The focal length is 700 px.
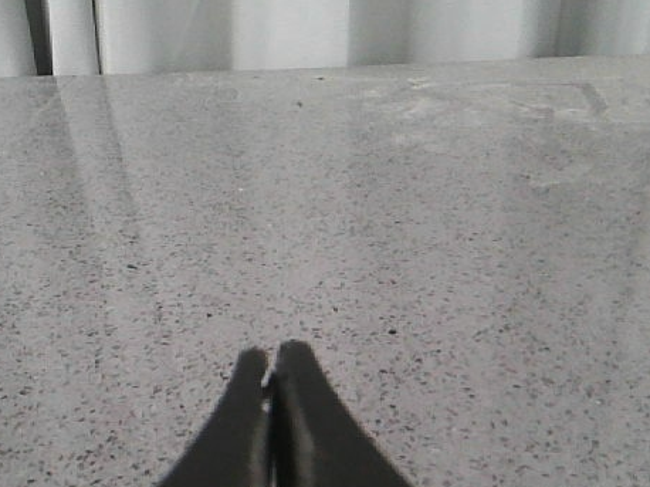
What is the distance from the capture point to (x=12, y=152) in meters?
0.46

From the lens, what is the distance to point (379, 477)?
0.252ft

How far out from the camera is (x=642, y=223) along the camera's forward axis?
14.26 inches

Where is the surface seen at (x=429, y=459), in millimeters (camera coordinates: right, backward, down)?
(32, -222, 66)

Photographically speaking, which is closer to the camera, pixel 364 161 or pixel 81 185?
pixel 81 185

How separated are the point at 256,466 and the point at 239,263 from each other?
0.819ft

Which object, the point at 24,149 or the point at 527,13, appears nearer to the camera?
the point at 24,149

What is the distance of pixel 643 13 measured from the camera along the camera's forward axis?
65.0cm

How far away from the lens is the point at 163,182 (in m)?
0.41

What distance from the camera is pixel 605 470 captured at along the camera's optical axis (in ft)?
0.72

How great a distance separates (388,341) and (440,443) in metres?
0.05

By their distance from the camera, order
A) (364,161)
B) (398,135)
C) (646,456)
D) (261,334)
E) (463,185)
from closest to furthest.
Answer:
1. (646,456)
2. (261,334)
3. (463,185)
4. (364,161)
5. (398,135)

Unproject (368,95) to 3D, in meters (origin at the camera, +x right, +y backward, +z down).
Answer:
(0.035, -0.568, -0.120)

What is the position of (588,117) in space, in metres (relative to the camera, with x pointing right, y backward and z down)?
(0.185, -0.509, -0.090)

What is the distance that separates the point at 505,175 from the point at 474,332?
163 mm

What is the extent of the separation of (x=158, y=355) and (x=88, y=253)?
0.09m

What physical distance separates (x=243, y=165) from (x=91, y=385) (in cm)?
21.5

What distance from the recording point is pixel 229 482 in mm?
75

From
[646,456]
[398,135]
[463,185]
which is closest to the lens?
[646,456]

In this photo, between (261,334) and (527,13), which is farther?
(527,13)

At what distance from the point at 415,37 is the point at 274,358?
491 millimetres

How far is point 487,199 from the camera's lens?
38.9cm

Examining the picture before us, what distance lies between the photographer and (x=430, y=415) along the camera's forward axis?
0.24 meters
